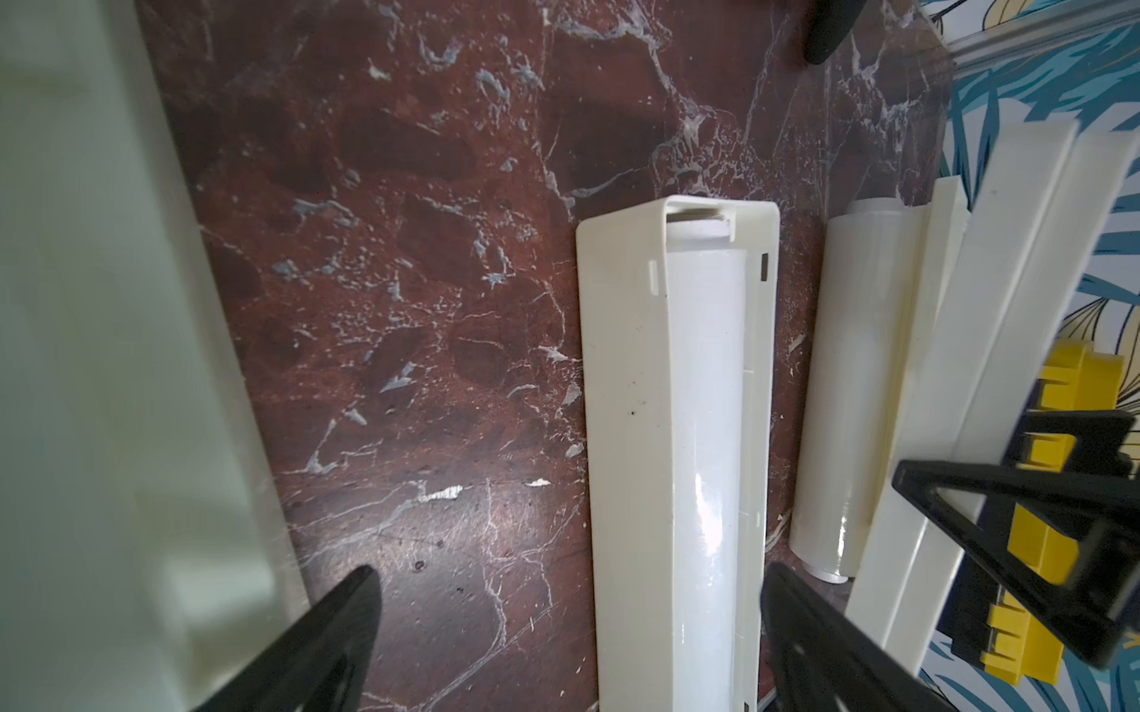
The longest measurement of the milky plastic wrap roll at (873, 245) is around 322 millimeters.
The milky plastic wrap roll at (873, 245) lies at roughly 334 millimeters from the camera.
